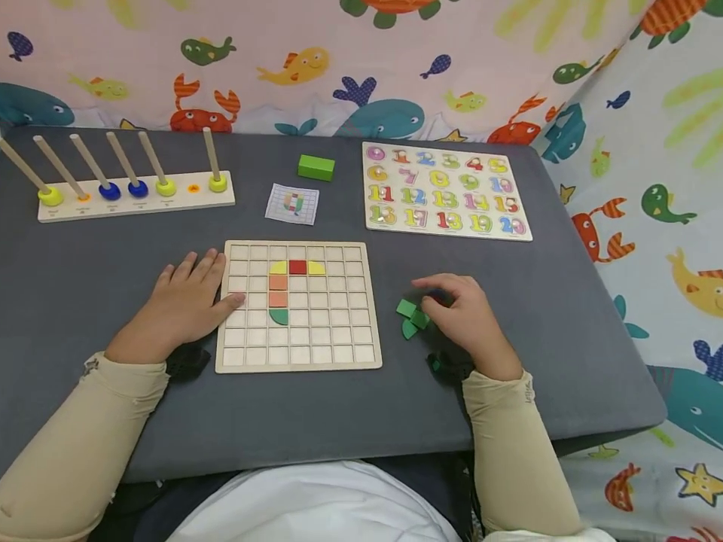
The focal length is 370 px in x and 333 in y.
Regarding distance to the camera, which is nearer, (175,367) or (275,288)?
(175,367)

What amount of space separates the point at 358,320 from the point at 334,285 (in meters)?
0.07

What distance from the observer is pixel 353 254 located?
0.59 meters

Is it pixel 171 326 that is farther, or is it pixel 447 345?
pixel 447 345

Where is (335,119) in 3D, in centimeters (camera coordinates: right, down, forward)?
(-5.0, -32.2, 69.5)

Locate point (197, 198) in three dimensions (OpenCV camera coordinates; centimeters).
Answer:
(-27.3, -13.5, 58.4)

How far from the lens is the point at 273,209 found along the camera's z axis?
60.5 centimetres

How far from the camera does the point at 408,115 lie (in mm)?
710

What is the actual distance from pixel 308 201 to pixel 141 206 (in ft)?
0.89

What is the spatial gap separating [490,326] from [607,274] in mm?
325

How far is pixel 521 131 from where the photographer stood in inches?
31.32

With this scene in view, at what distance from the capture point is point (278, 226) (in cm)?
59.5

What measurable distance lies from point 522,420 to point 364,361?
198mm

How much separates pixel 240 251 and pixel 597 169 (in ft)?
2.19

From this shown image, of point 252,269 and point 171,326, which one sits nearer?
point 171,326

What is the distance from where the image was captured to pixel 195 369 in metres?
0.44

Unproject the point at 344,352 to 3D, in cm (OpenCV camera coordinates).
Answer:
(-2.4, 12.5, 50.4)

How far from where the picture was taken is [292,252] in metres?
0.57

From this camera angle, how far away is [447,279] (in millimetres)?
527

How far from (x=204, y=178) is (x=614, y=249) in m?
0.70

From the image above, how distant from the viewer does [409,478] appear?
20.52 inches

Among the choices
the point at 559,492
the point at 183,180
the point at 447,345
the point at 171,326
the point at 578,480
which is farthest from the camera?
the point at 578,480

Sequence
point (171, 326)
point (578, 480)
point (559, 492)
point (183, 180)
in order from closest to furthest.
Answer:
point (171, 326)
point (559, 492)
point (183, 180)
point (578, 480)
